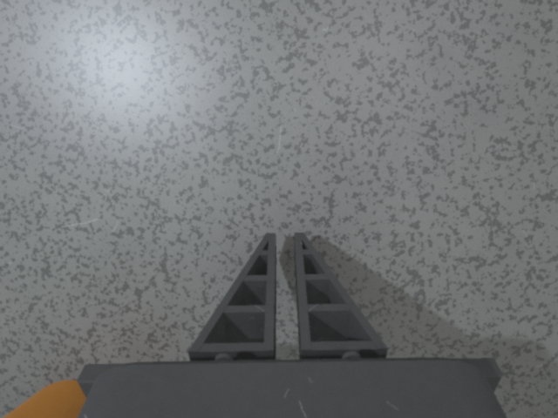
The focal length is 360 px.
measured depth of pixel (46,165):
0.167 metres
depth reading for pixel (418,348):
0.173 metres
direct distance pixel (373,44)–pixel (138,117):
0.106 metres
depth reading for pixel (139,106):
0.160 metres
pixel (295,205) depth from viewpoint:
0.164 metres
